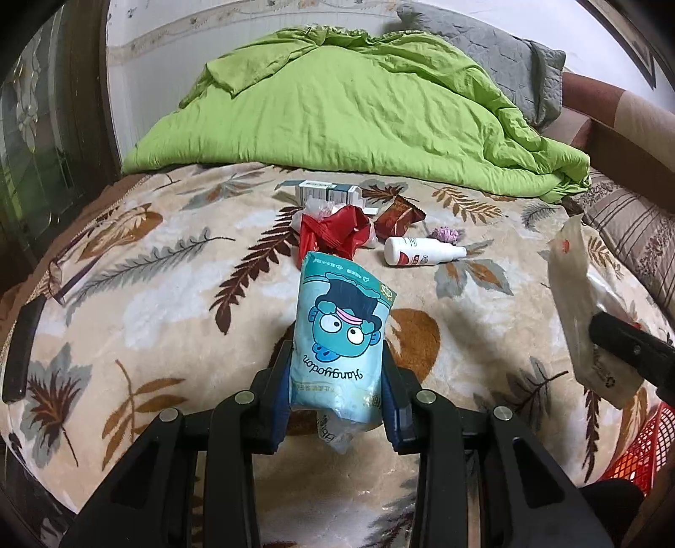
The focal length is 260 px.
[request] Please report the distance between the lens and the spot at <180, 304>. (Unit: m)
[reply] Approx. 0.208 metres.
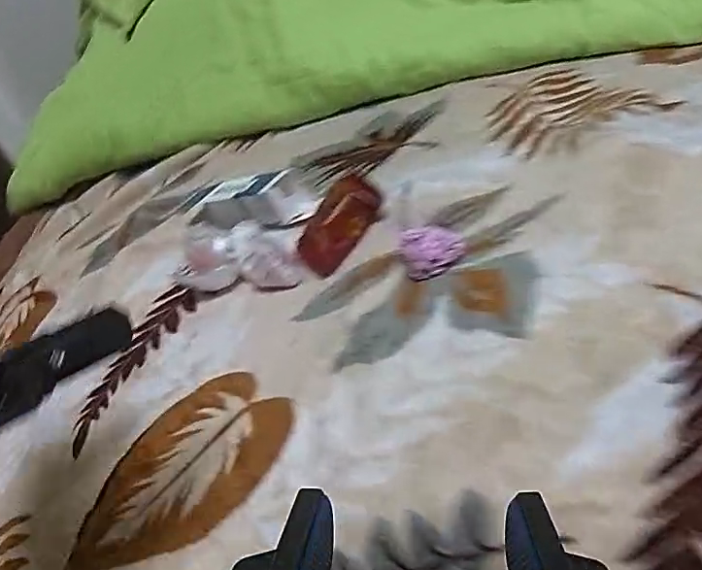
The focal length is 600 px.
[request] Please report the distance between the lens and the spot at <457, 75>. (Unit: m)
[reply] Approx. 0.531 metres.
